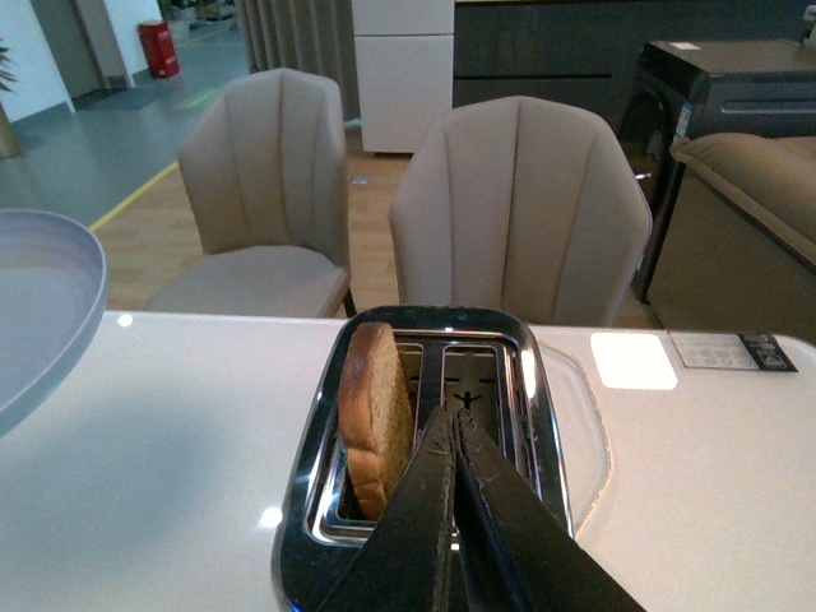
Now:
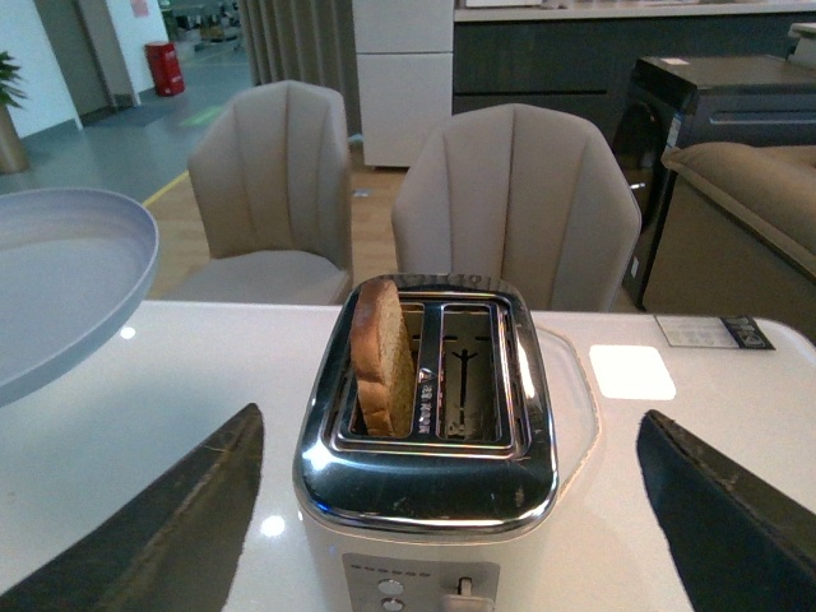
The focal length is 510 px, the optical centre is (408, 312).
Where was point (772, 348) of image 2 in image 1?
[794, 370]
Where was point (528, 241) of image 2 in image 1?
[532, 242]
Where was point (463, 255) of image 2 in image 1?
[464, 257]
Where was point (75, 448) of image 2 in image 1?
[49, 483]
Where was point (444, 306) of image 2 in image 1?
[445, 348]
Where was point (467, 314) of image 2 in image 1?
[470, 356]
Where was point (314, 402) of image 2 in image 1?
[297, 475]
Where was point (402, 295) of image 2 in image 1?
[398, 333]
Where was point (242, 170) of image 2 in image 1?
[235, 163]
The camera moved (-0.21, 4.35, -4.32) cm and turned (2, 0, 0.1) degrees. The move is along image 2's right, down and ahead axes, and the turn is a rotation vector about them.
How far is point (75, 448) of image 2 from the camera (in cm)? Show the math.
Same point in image 1: (49, 483)
Lens distortion: small
Without the rotation = (49, 483) rotated by (-2, 0, -0.1) degrees = (45, 504)
Shift in y = 504 − 448 = 56 px
Pixels from centre = 504 − 312 = 192 px
Depth = (focal length × move down − pixels from centre × move ahead) / shift = (510 × 4.35 − 192 × (-4.32)) / 56 = (2218.5 − (-829.44)) / 56 = 3047.94 / 56 = 54.4 cm
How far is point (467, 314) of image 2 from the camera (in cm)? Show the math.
Same point in image 1: (470, 356)
Lens distortion: small
Without the rotation = (470, 356) rotated by (-2, 0, -0.1) degrees = (470, 374)
Shift in y = 374 − 314 = 60 px
Pixels from centre = 374 − 312 = 62 px
Depth = (focal length × move down − pixels from centre × move ahead) / shift = (510 × 4.35 − 62 × (-4.32)) / 60 = (2218.5 − (-267.84)) / 60 = 2486.34 / 60 = 41.4 cm
